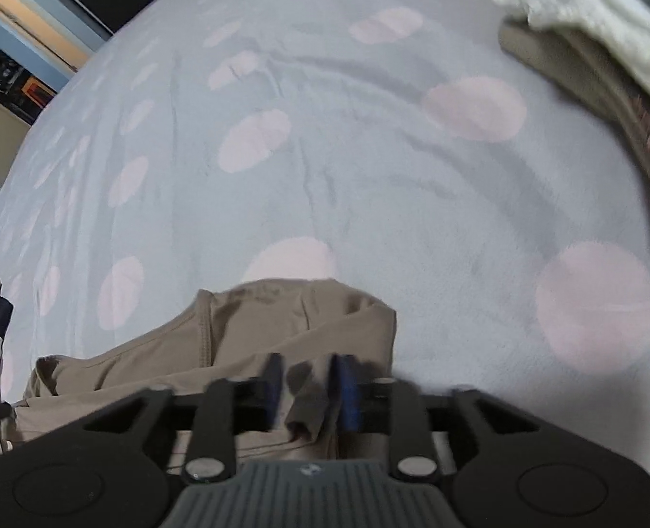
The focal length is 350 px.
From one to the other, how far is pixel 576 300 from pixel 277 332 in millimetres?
164

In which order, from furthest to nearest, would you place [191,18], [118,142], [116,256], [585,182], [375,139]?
[191,18]
[118,142]
[116,256]
[375,139]
[585,182]

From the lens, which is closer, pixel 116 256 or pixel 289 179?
pixel 289 179

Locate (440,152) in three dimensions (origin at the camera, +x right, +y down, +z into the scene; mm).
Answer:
(73, -71, 214)

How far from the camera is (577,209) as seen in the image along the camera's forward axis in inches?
6.46

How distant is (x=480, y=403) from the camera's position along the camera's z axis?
3.19 inches

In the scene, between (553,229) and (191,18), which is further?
(191,18)

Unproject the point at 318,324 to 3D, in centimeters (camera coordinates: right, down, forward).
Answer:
(-0.3, 3.2, 19.0)

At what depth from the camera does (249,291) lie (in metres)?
0.22

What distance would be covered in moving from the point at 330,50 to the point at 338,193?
0.17 m

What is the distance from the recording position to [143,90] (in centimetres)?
47.8

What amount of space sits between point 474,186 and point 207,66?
15.14 inches

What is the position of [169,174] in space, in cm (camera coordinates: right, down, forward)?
(-15.5, -9.1, 33.1)

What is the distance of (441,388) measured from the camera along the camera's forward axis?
0.534ft

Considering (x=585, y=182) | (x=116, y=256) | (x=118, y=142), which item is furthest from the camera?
(x=118, y=142)

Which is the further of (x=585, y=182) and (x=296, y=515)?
(x=585, y=182)

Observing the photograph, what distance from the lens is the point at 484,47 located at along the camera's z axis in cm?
23.4

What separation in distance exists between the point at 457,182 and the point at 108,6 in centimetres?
230.7

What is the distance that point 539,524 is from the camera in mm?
38

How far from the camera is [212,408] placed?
78 mm

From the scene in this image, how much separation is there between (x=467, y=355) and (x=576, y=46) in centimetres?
19.4

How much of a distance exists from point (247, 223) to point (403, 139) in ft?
0.41

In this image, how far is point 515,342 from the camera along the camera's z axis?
15.6cm
